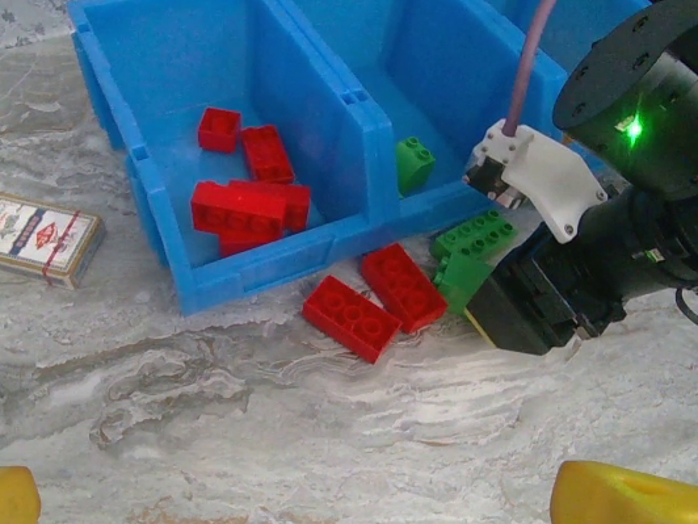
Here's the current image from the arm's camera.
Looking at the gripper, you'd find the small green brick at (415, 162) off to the right in this shot.
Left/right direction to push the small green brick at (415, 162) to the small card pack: left.
